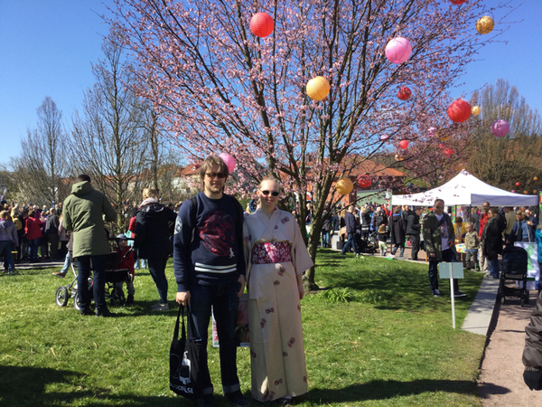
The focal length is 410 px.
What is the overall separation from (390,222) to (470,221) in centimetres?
274

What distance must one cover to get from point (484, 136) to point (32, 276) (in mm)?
35155

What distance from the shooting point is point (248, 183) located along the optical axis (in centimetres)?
836

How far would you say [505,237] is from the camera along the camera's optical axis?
11.8 meters

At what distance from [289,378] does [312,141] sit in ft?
18.0

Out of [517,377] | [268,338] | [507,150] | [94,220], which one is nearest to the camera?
[268,338]

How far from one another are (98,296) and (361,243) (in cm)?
1184

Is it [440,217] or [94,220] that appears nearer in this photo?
[94,220]

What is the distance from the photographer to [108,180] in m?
14.8

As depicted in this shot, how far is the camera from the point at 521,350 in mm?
5223

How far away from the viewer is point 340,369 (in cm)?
417

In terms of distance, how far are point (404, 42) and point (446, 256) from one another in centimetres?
419

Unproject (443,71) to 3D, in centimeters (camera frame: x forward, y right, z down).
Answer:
(802, 341, -259)

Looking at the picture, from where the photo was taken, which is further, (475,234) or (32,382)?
(475,234)

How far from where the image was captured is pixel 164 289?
20.7ft

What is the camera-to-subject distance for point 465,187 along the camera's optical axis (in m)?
14.7

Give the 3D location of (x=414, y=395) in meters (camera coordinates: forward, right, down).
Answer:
(3.61, 1.27, 1.71)

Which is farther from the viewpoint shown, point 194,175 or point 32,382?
point 194,175

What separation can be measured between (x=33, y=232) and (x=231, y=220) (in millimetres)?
12099

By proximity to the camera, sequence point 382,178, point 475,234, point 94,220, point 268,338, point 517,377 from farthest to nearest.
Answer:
point 475,234
point 382,178
point 94,220
point 517,377
point 268,338

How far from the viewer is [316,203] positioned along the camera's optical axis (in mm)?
8055

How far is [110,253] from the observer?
6.08 meters

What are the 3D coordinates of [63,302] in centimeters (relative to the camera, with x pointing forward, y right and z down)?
(645, -329, 157)
